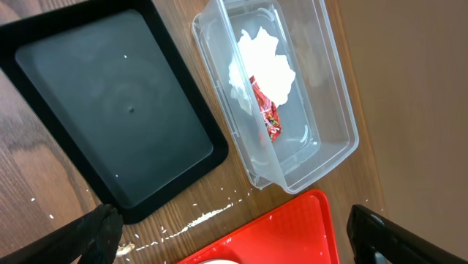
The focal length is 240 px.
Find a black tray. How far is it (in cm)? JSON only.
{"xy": [101, 79], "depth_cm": 32.5}
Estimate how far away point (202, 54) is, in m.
0.391
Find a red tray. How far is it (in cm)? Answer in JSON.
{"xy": [288, 237], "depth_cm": 48.4}
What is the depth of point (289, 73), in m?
0.446
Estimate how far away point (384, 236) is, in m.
0.072
